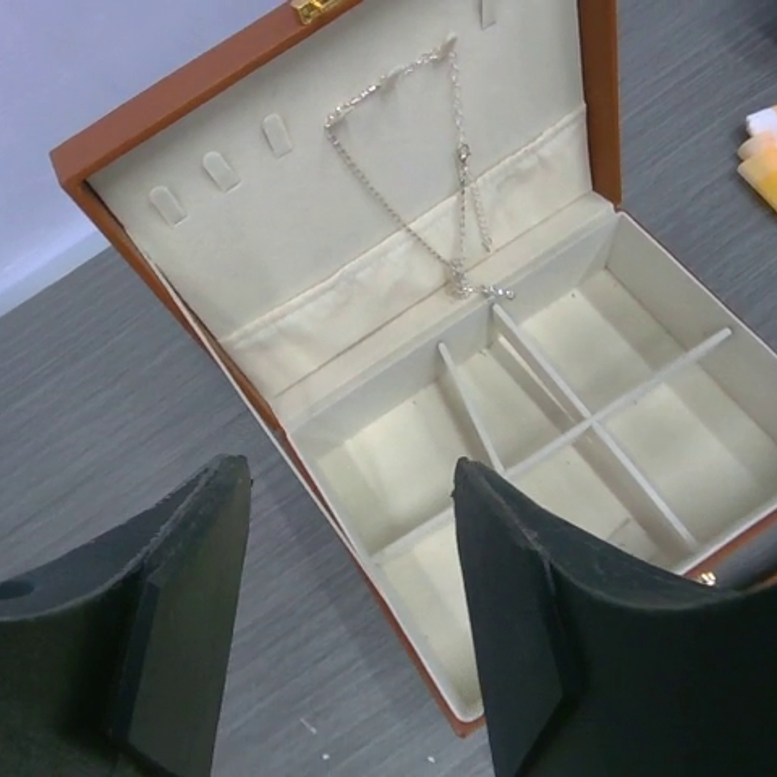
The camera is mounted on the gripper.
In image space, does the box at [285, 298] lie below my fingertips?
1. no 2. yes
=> 1
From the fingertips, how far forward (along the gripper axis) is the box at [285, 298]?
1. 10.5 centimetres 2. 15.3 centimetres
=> 2
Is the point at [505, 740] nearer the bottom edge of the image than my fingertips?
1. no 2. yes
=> 2
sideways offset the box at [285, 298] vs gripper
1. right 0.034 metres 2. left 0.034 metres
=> 2
